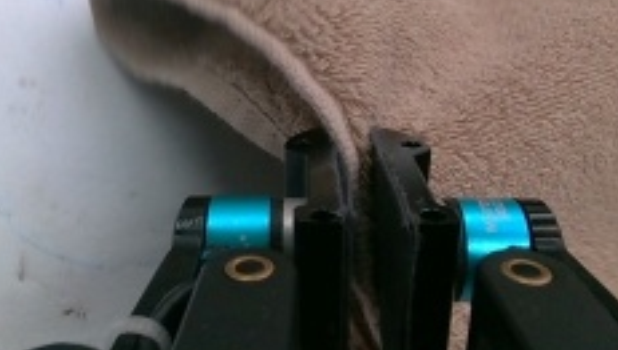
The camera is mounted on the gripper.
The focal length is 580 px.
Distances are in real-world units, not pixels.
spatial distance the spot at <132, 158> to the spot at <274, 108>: 0.05m
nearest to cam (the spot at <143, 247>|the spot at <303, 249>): the spot at <303, 249>
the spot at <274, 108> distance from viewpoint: 0.13m
